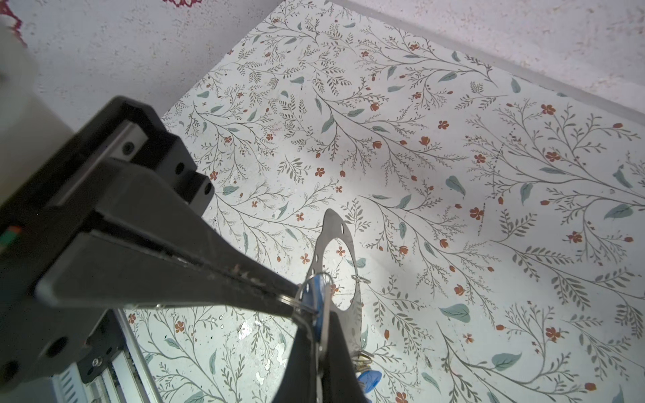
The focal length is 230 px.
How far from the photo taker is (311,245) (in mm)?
344

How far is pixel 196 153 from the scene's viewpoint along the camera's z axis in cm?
45.9

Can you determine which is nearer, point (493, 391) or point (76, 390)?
point (493, 391)

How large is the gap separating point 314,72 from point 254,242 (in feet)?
1.120

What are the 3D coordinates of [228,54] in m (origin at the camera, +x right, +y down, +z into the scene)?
(-0.224, -0.321, 0.548)

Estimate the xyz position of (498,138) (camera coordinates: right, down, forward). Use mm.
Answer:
(269, -81, 341)

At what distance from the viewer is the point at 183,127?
0.493 m

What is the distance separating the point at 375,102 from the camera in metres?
0.410

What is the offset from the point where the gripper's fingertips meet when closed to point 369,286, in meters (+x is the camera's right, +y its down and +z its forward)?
(0.067, 0.065, 0.214)

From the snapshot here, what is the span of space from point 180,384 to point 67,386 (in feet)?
0.640

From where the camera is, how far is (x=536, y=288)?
10.60 inches

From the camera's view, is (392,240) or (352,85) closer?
(392,240)

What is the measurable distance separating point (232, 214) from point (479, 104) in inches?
17.53

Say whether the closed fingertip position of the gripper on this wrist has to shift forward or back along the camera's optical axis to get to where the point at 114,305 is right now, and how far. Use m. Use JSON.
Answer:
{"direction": "back", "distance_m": 0.023}

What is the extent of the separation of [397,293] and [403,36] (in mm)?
452

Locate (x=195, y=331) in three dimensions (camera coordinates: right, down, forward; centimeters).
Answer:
(-18.7, 19.0, 33.6)

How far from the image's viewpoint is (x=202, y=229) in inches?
3.42

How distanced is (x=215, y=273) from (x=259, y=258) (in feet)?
0.927

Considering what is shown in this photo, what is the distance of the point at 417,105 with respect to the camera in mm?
389

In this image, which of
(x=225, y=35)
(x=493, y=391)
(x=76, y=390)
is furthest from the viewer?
(x=225, y=35)

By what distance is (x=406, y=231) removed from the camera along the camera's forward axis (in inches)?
12.70

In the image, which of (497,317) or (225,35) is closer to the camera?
(497,317)

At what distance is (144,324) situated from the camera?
0.357 metres

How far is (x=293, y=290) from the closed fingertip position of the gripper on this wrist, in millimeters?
17

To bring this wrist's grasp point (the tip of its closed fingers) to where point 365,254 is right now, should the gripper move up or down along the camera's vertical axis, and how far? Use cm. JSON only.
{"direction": "down", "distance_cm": 2.8}

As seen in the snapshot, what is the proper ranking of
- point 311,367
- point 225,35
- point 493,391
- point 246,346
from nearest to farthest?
point 311,367 < point 493,391 < point 246,346 < point 225,35

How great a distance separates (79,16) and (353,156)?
0.544 metres
